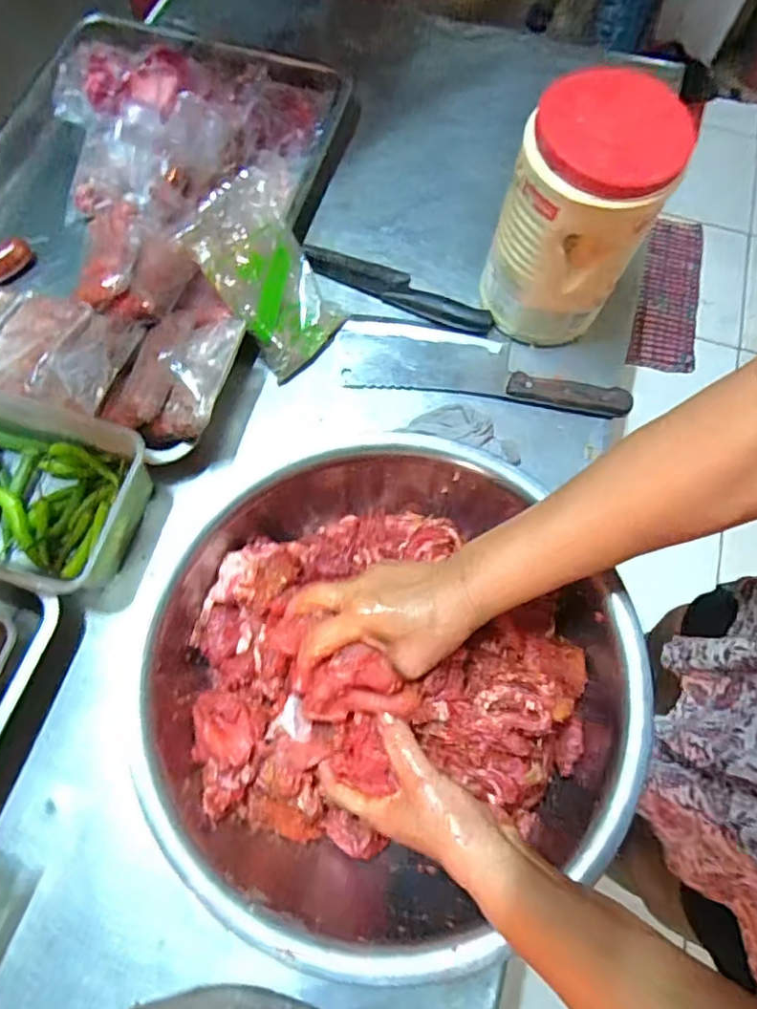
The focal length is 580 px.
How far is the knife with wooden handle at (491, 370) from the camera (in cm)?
64.9
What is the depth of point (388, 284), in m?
0.668
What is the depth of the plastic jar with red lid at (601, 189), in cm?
56.9
